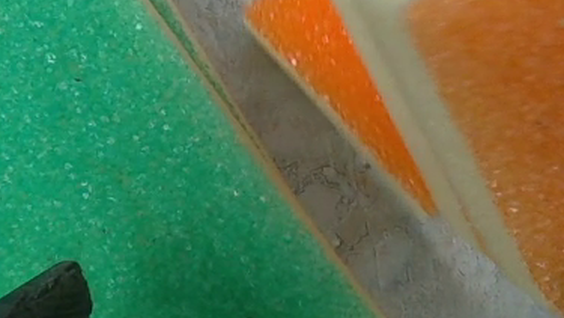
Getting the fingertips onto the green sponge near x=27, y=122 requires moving 2.4 in left, 0.5 in up and 1.2 in forward.
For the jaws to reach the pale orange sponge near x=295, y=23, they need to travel 0.4 in left, 0.8 in up and 2.6 in forward.
